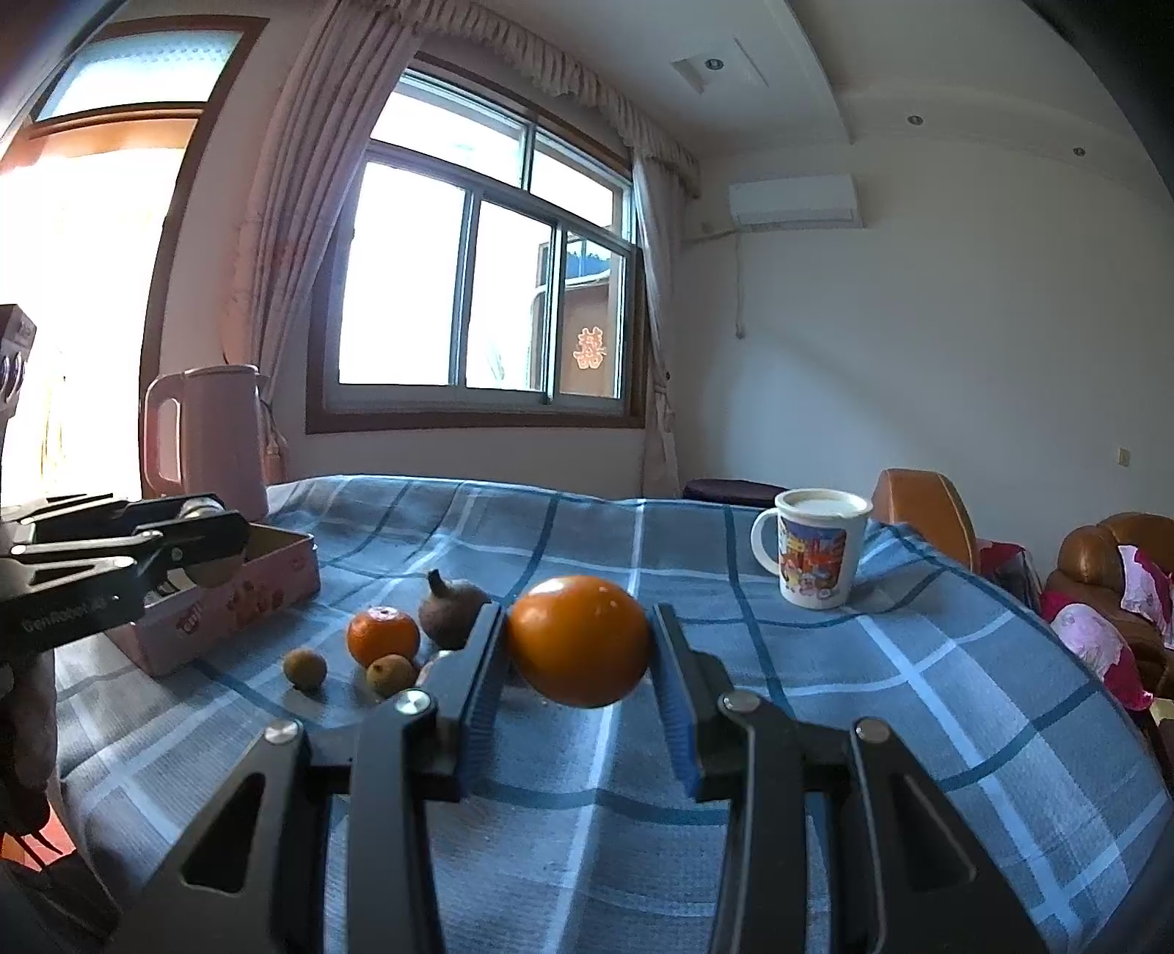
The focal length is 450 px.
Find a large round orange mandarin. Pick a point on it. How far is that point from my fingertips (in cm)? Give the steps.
Where the fingertips would meet: pixel (577, 626), depth ~ 12.9 cm
Large round orange mandarin: pixel (580, 643), depth ~ 9.9 cm
Forward = object depth - fingertip depth = 9.9 - 12.9 = -3.0 cm
Right of the fingertips ~ 0.1 cm
Down from the fingertips ~ -0.4 cm
Total distance = sqrt(forward**2 + right**2 + down**2) = sqrt((-3.0)**2 + 0.1**2 + (-0.4)**2) = 3.0 cm
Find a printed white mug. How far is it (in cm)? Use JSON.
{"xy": [821, 525], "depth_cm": 34.6}
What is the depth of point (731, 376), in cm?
251.6
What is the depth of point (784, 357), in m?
2.28
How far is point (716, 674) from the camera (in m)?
0.09
